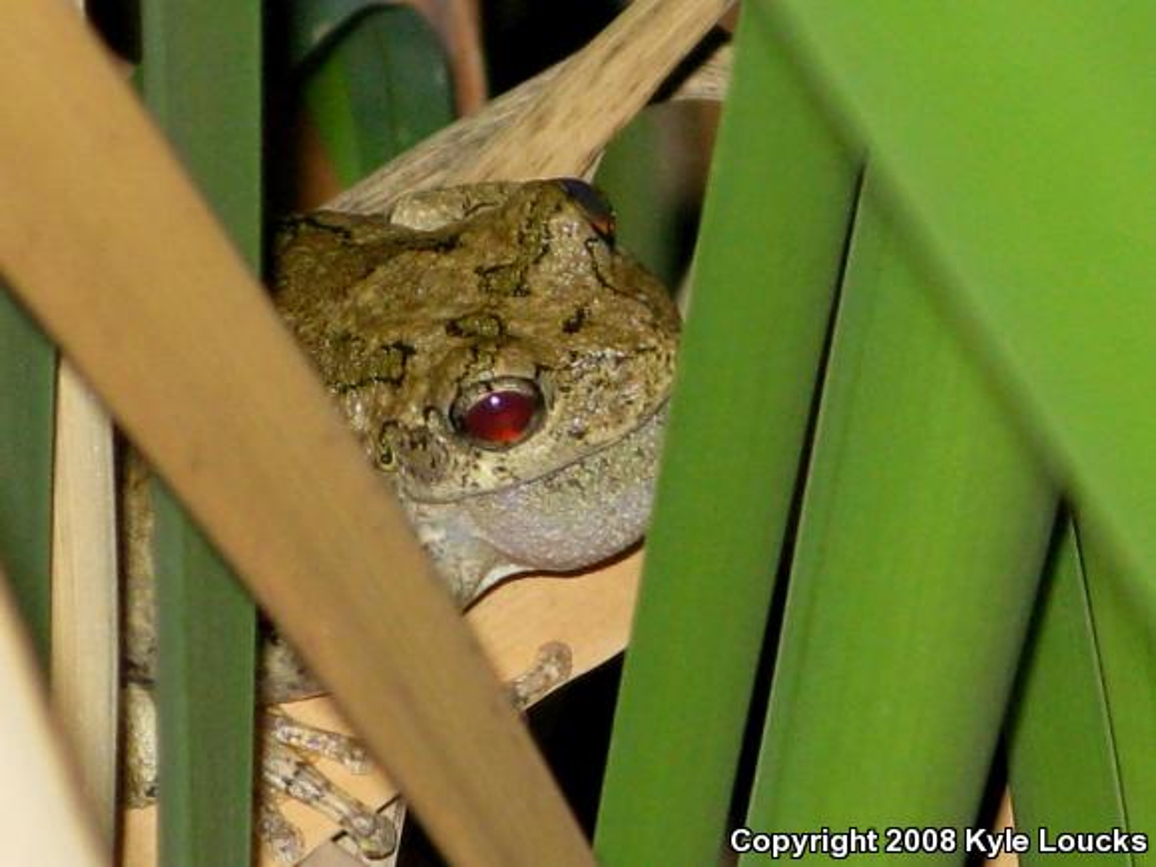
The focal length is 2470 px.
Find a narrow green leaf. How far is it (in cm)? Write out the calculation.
Pixel: (899, 577)
Edges: (869, 182), (881, 858)
Span in pixels = sqrt((881 - 869)^2 + (858 - 182)^2) = 676 px
True span: about 3.9 cm
Distance = focal length * true span / span in pixels = 2470 * 3.9 / 676 = 14.2 cm
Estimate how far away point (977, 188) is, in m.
0.12
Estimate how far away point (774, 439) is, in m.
0.15
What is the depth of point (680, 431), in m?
0.15
